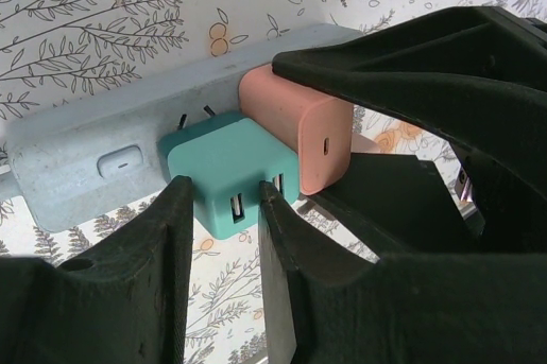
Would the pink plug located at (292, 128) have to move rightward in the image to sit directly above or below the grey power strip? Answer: no
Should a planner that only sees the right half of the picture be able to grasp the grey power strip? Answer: no
